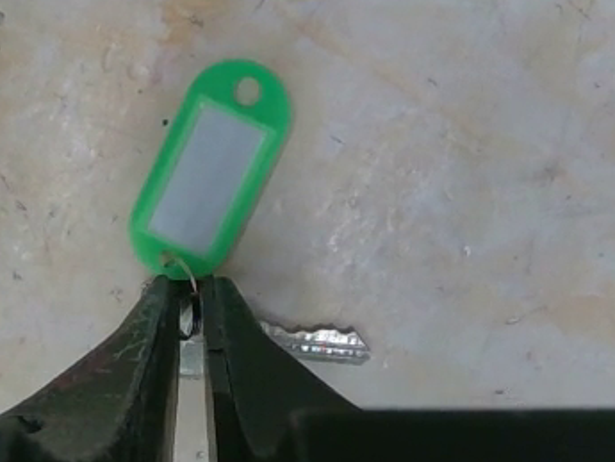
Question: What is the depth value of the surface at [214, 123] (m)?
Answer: 0.143

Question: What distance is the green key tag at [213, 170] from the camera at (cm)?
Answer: 14.5

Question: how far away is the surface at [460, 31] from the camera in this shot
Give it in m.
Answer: 0.145

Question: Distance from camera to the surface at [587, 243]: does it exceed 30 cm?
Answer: Nope

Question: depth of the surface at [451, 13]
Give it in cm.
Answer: 14.3

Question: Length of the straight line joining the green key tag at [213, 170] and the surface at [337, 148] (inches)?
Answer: 1.0

